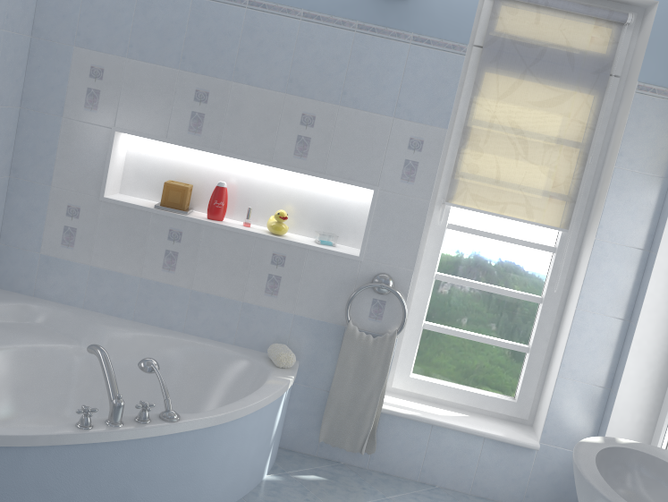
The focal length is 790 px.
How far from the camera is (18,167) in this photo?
3.79 meters

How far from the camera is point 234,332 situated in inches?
150

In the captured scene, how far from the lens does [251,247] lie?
12.3 ft

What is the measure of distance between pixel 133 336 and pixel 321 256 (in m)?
0.95

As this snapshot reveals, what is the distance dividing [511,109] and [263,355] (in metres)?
1.64

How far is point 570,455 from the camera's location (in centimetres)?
375

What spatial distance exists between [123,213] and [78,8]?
96 centimetres

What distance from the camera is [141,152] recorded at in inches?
154

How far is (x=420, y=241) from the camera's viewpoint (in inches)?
144

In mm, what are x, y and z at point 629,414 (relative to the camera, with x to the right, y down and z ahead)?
(1336, 740, 3591)

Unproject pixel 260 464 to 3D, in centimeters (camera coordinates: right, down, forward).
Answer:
(-32, 92, 343)

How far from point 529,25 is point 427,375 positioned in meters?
1.75

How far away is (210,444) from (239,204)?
4.32 feet

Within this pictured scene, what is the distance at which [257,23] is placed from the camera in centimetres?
358

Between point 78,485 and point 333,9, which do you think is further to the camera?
point 333,9

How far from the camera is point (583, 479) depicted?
6.95 ft

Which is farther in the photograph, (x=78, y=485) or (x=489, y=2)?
(x=489, y=2)

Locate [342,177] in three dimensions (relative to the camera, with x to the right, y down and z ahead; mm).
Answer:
(41, -338, 3648)

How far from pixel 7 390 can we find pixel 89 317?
0.51 meters

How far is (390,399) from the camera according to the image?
3892 mm

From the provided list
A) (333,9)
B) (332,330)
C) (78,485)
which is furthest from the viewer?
(332,330)

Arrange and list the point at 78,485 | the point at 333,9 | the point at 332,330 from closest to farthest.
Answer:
the point at 78,485
the point at 333,9
the point at 332,330

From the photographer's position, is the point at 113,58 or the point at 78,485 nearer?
the point at 78,485
